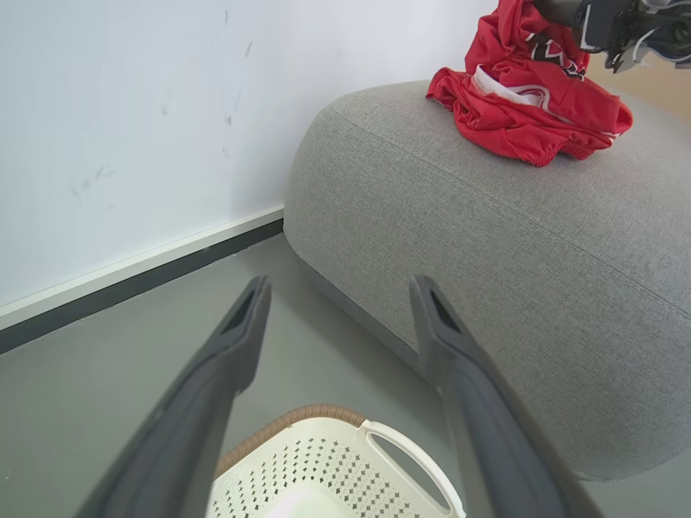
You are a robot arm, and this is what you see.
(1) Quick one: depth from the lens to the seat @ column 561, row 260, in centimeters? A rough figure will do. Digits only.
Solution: 31
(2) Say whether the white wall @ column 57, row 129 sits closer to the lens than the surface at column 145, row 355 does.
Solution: yes
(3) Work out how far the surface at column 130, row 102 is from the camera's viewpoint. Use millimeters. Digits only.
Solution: 381
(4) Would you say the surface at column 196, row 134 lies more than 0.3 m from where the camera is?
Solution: yes
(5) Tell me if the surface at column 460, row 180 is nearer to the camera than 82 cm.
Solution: yes
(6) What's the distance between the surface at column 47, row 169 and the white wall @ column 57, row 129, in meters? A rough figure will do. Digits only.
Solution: 0.04
